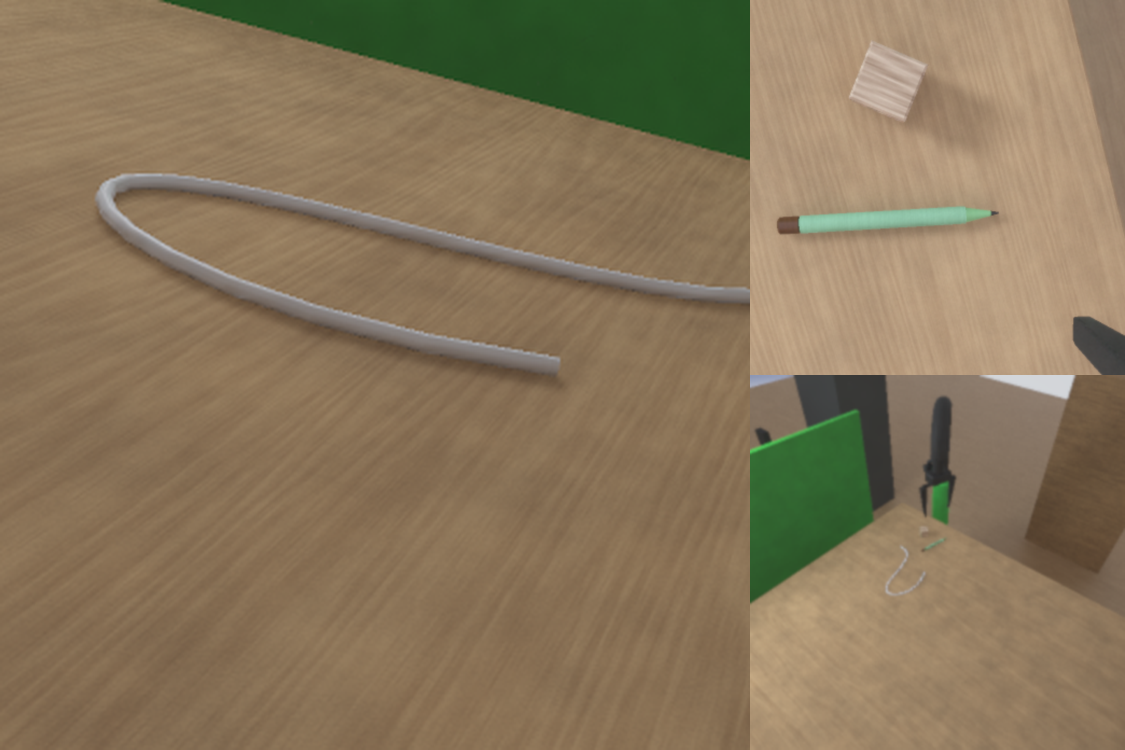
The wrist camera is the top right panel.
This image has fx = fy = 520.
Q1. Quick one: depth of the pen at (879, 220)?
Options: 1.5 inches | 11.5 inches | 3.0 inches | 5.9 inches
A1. 11.5 inches

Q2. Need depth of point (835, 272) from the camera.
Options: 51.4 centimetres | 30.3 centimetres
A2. 30.3 centimetres

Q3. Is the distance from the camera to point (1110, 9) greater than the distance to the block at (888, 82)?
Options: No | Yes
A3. Yes

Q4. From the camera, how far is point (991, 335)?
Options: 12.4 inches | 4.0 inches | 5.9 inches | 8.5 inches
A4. 12.4 inches

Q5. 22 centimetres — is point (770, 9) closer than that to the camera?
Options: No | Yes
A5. No

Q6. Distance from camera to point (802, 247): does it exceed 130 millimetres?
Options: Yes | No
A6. Yes

